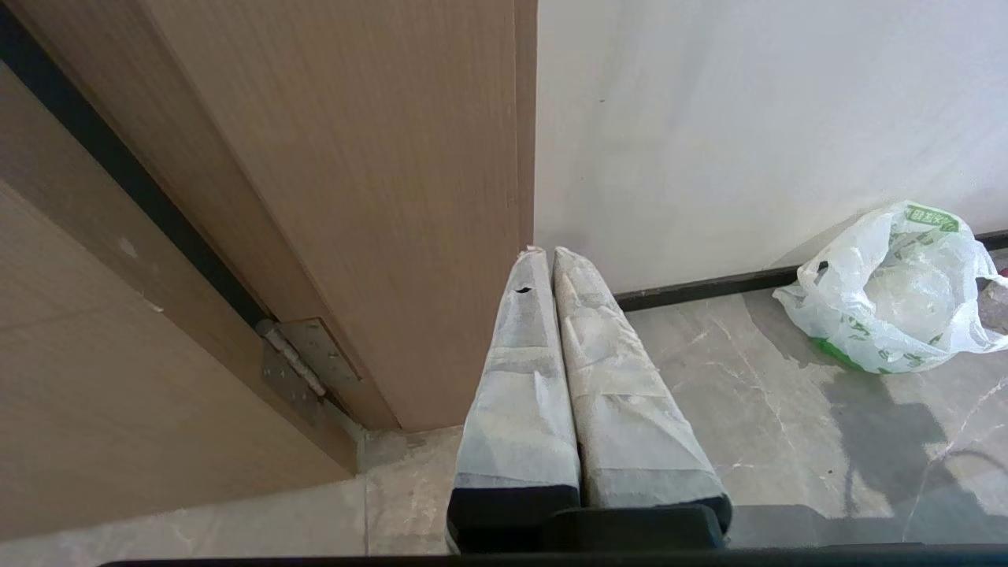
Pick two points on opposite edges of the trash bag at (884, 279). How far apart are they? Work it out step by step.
Physical size: about 21.5 cm
Endpoints: (845, 229), (948, 360)
Size in the image = sqrt((948 - 845)^2 + (360 - 229)^2) = 167 px
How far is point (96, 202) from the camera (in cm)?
30.1
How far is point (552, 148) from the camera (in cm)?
57.4
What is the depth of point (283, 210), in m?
0.360
